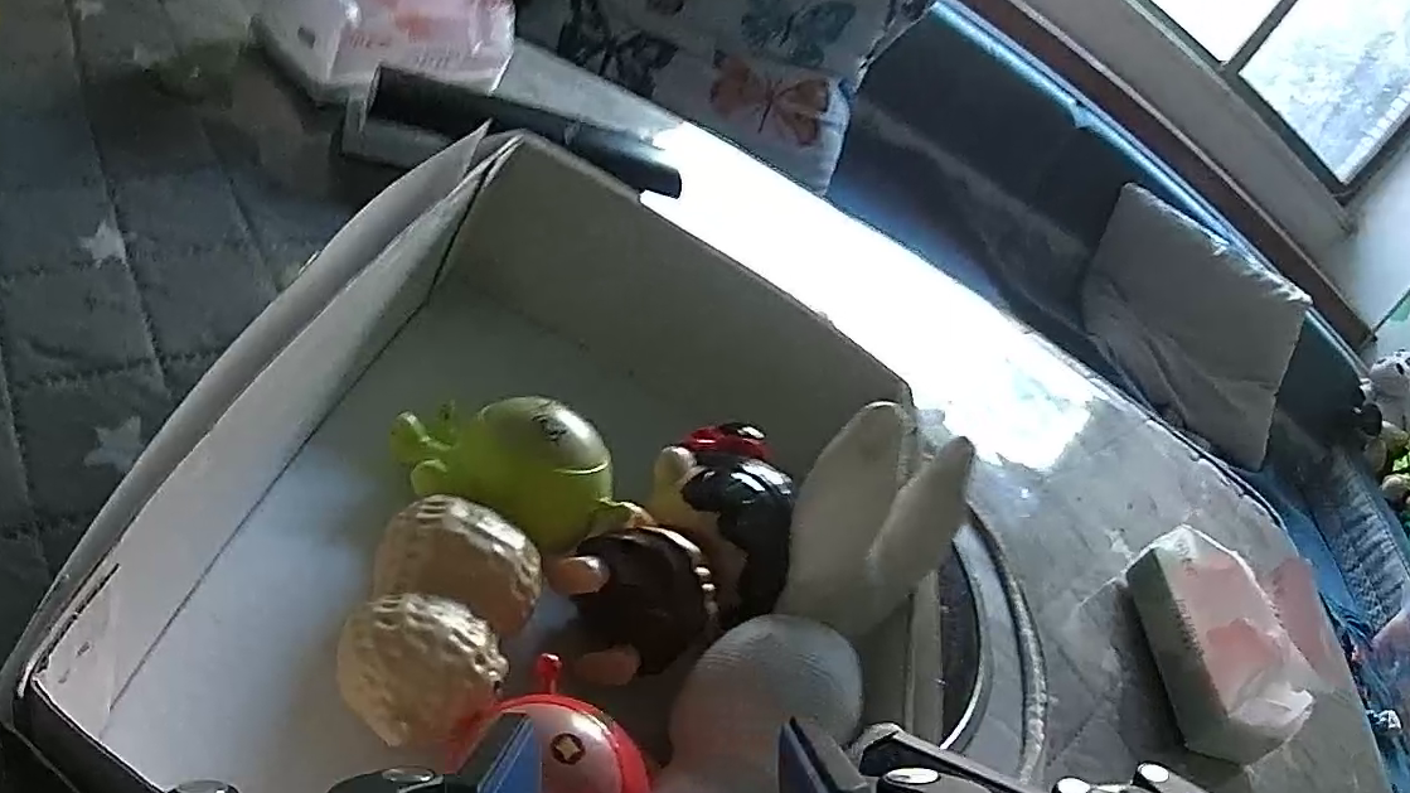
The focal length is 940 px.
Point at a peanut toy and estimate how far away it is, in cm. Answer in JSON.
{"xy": [437, 622], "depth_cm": 21.6}
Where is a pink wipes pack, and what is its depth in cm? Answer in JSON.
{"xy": [393, 17], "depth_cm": 39.2}
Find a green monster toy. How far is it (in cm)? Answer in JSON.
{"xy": [532, 464], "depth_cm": 25.5}
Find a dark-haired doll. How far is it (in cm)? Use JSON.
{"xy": [721, 508], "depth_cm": 27.8}
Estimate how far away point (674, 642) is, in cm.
25.8
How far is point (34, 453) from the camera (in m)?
0.228
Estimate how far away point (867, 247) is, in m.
0.612
